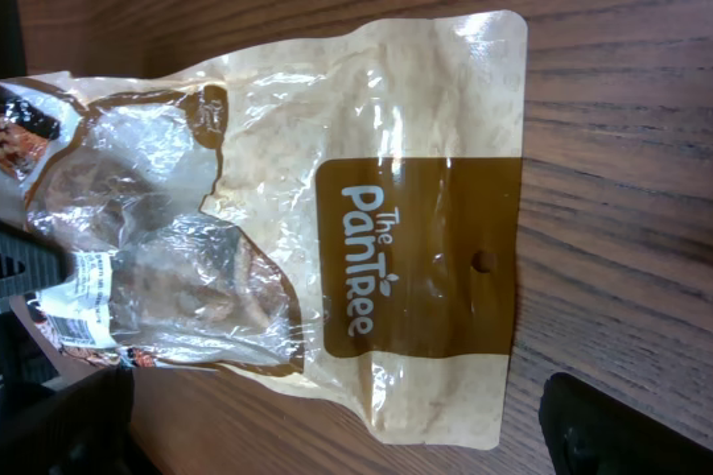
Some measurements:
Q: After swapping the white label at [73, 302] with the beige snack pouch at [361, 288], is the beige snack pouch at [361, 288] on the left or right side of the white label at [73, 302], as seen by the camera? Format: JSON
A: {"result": "left"}
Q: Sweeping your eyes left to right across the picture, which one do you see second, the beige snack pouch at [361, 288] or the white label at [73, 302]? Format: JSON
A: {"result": "the beige snack pouch"}
